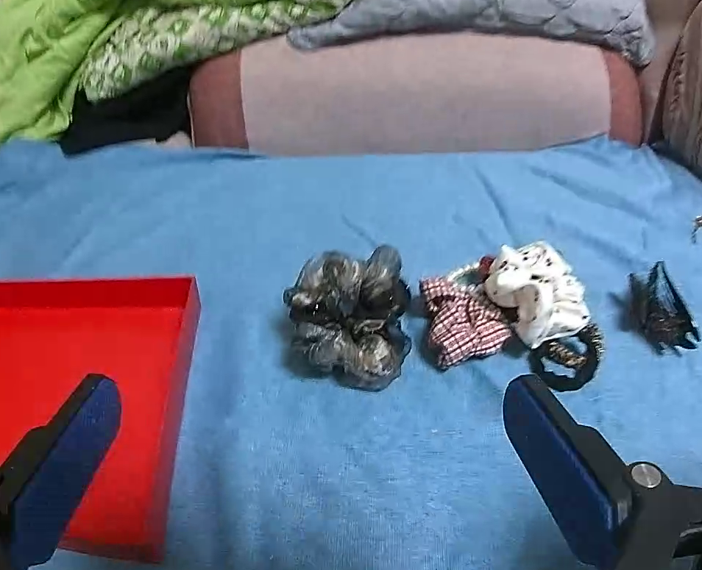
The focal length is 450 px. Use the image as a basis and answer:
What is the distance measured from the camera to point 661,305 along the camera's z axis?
1.093ft

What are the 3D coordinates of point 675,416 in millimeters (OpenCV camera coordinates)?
(256, 108, 277)

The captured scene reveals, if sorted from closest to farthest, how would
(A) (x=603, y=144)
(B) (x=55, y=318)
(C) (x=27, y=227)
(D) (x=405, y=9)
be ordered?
(B) (x=55, y=318)
(C) (x=27, y=227)
(D) (x=405, y=9)
(A) (x=603, y=144)

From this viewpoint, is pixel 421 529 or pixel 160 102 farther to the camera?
pixel 160 102

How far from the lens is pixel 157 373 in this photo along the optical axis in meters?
0.318

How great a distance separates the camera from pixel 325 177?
1.928 ft

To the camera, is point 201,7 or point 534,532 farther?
point 201,7

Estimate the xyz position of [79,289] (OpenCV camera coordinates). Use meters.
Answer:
(-0.244, 0.008, 0.356)

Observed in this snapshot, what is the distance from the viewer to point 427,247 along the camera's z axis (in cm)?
45.7

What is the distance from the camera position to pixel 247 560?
215 mm

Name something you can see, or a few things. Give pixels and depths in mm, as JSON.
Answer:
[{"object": "white dotted scrunchie", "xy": [536, 296], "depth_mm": 315}, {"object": "blue cloth", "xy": [353, 489], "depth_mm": 257}, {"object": "pink cushion", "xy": [428, 95], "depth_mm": 638}, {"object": "grey-black sheer scrunchie", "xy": [346, 323], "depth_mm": 330}, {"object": "red tray", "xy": [45, 402], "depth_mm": 280}, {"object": "red checked scrunchie", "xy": [461, 333], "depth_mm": 324}]

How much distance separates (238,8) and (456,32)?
347 mm

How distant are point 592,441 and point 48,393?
0.355 m

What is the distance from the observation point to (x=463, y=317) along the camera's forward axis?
337 millimetres

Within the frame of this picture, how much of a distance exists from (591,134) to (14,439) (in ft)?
2.847

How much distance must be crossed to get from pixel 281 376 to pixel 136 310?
0.151m

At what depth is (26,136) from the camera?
593 mm

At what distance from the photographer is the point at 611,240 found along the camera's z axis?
1.496ft
